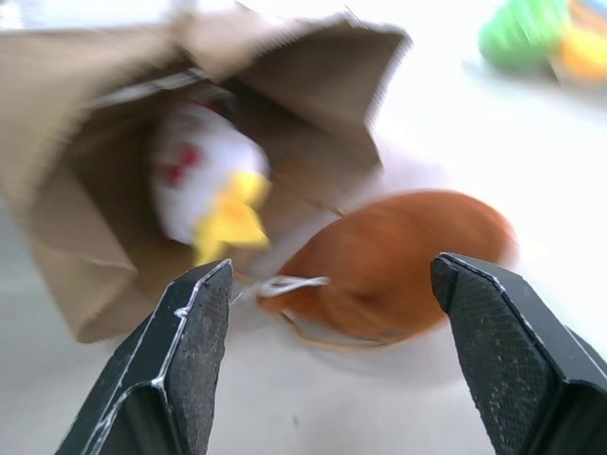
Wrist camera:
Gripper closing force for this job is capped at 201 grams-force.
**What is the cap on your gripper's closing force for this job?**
The closing force is capped at 201 grams-force.

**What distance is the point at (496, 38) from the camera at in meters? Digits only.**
0.360

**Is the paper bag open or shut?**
The paper bag is open.

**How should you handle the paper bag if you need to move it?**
Grip it gently by a side or edge, since thin paper can crumple or tear.

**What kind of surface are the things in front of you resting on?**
They are resting on a pale, whitish flat surface.

